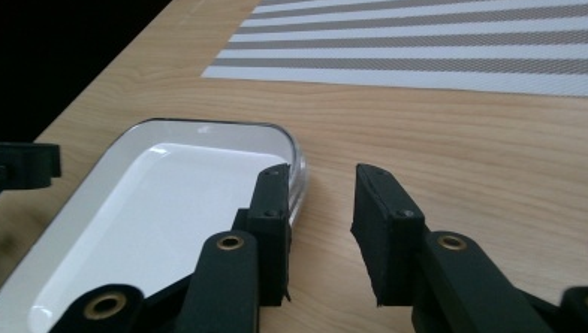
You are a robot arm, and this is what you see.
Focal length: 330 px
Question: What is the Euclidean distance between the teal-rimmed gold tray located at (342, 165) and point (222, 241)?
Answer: This photo doesn't show any teal-rimmed gold tray.

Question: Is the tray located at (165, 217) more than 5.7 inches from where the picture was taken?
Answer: Yes.

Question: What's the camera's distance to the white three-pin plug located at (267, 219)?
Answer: I don't see any white three-pin plug in this image.

